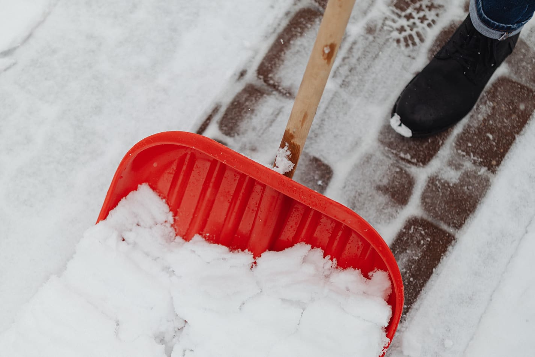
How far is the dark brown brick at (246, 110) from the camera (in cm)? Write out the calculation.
Endpoints: (258, 87), (223, 134)
Actual size ≈ 10.7 cm
Apparent size = √((258 - 223)² + (134 - 87)²) = 59 px
Focal length ≈ 1140 px
Distance from the camera = focal length × actual size / apparent size = 1140 × 10.7 / 59 = 206.7 cm
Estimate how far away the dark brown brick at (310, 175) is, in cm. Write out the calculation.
Endpoints: (297, 165), (330, 181)
Actual size ≈ 6.5 cm
Apparent size = √((330 - 297)² + (181 - 165)²) = 37 px
Distance from the camera = focal length × actual size / apparent size = 1140 × 6.5 / 37 = 200.3 cm
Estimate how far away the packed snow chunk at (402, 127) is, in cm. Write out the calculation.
Endpoints: (392, 115), (411, 137)
Actual size ≈ 5.1 cm
Apparent size = √((411 - 392)² + (137 - 115)²) = 29 px
Distance from the camera = focal length × actual size / apparent size = 1140 × 5.1 / 29 = 200.5 cm
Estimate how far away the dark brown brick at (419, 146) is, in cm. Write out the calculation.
Endpoints: (377, 137), (442, 145)
Actual size ≈ 11.9 cm
Apparent size = √((442 - 377)² + (145 - 137)²) = 65 px
Distance from the camera = focal length × actual size / apparent size = 1140 × 11.9 / 65 = 208.7 cm
